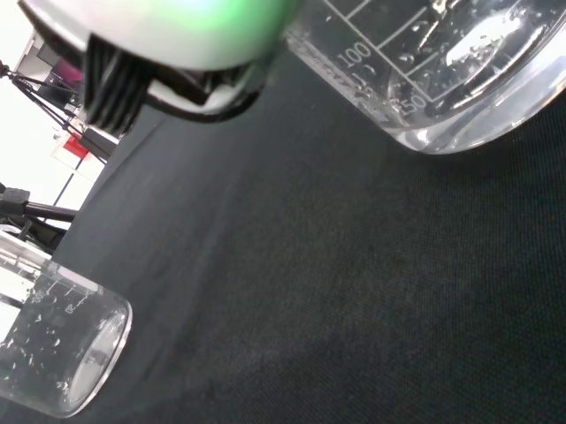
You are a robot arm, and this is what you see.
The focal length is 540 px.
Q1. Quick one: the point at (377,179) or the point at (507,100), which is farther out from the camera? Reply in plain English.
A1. For the point at (507,100) versus the point at (377,179), the deeper object is the point at (377,179).

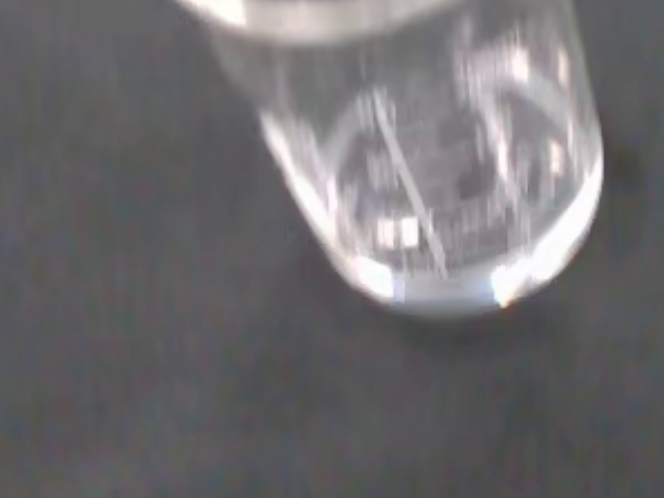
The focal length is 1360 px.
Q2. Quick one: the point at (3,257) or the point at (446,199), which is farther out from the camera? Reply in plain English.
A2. For the point at (446,199) versus the point at (3,257), the deeper object is the point at (3,257).

